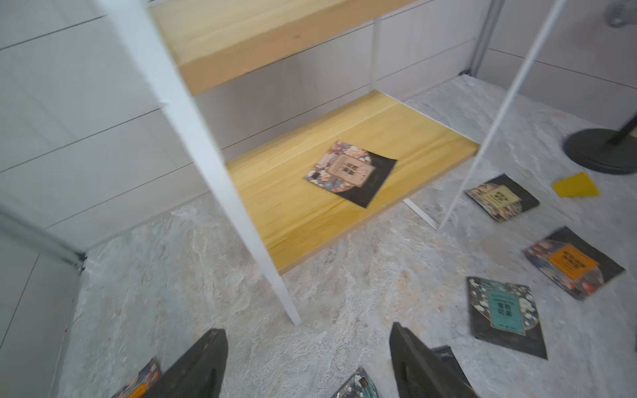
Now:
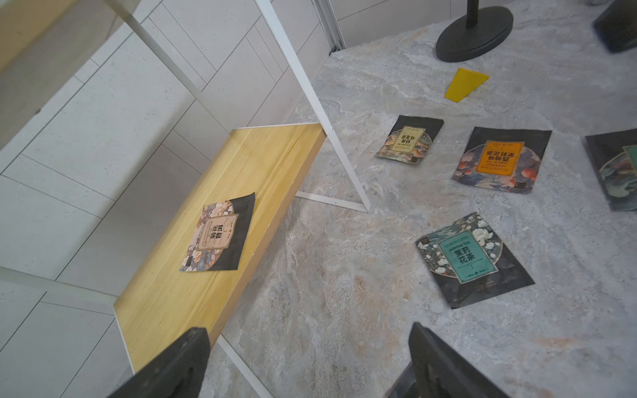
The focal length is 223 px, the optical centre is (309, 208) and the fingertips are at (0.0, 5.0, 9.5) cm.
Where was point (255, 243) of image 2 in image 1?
[388, 199]
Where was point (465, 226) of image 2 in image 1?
[515, 291]
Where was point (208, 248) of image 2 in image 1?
[339, 177]
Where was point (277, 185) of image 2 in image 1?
[419, 168]
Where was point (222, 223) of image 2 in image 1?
[357, 165]
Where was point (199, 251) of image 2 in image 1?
[328, 174]
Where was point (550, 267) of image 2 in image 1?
[565, 357]
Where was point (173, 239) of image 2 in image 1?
[294, 147]
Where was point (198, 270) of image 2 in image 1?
[324, 187]
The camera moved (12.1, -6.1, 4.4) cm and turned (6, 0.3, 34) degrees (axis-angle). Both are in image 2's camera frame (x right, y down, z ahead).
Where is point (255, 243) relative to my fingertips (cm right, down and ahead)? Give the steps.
Same point in image 1: (388, 199)
Lens distortion: small
Corrected for the turn = (388, 199) rotated by (-6, -0.3, -34) degrees = (374, 179)
Disparity in x = 374 - 255 = 119 px
Pixels from centre = 374 - 309 = 65 px
Depth = (focal length * move right - pixels from centre * move ahead) / disparity = (223 * 12.1 - 65 * 4.4) / 119 = (2698.3 - 286) / 119 = 2412.3 / 119 = 20.3 cm
Right of the camera: about -4.9 cm
Down from the camera: about 2.9 cm
From the fingertips = (right, down, depth) - fingertips = (-4.9, 2.9, 20.3) - (0.0, 5.0, 9.5) = (-4.9, -2.1, 10.8) cm
Is that point where the fingertips would close? no
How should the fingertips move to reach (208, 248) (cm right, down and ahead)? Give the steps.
Same point in image 1: (339, 177)
Lens distortion: small
Corrected for the turn = (339, 177) rotated by (-6, -0.3, -34) degrees = (322, 188)
Disparity in x = 322 - 208 = 114 px
Pixels from centre = 322 - 309 = 13 px
Depth = (focal length * move right - pixels from centre * move ahead) / disparity = (223 * 12.1 - 13 * 4.4) / 114 = (2698.3 - 57.2) / 114 = 2641.1 / 114 = 23.2 cm
Right of the camera: about -10.5 cm
Down from the camera: about 3.9 cm
From the fingertips = (right, down, depth) - fingertips = (-10.5, 3.9, 23.2) - (0.0, 5.0, 9.5) = (-10.5, -1.1, 13.7) cm
Is that point where the fingertips would close? no
